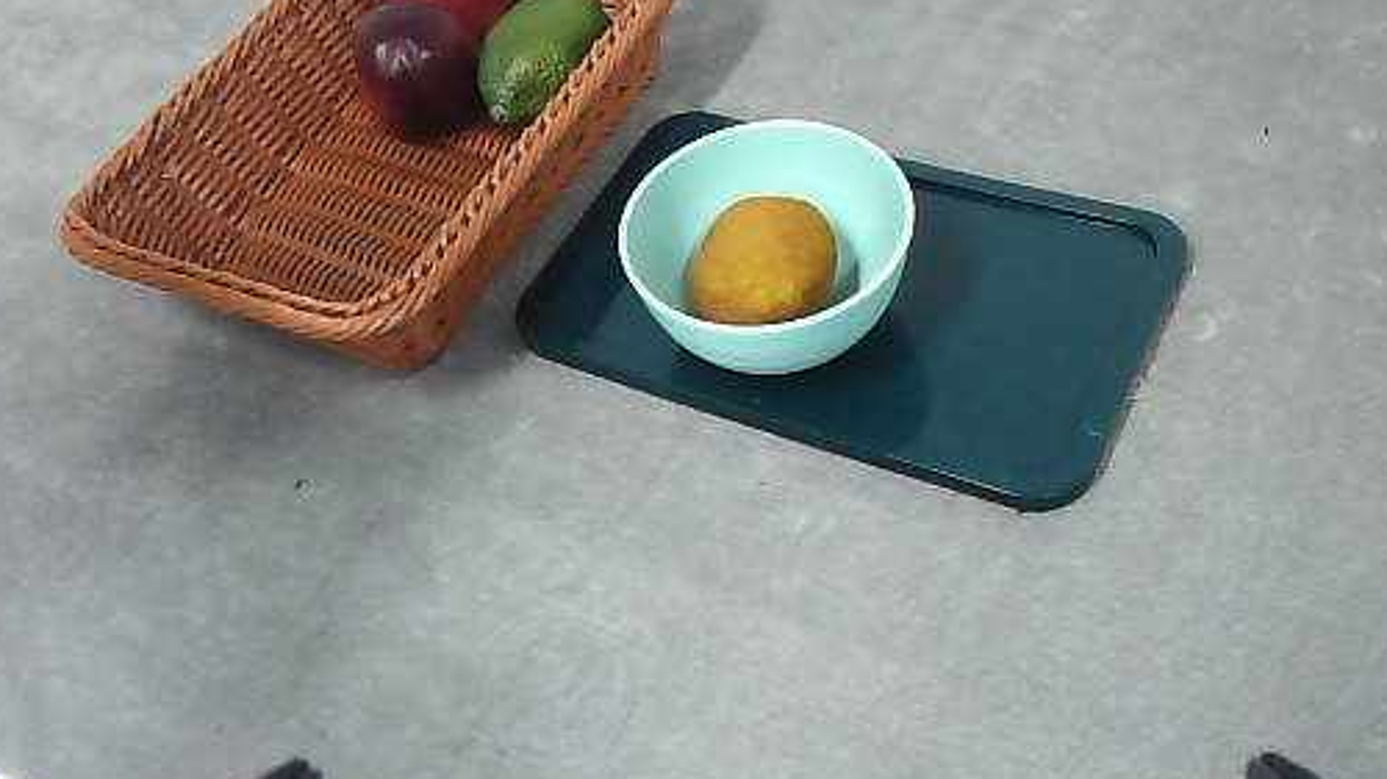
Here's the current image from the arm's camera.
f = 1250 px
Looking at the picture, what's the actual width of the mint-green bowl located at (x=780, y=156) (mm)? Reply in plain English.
Edge to edge, the mint-green bowl located at (x=780, y=156) spans 121 mm.

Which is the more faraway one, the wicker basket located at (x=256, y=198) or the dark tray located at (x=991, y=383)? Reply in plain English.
In this photo, of the wicker basket located at (x=256, y=198) and the dark tray located at (x=991, y=383), the more distant one is the wicker basket.

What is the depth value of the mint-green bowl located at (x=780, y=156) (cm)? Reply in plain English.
The distance between the lens and the mint-green bowl located at (x=780, y=156) is 54.0 cm.

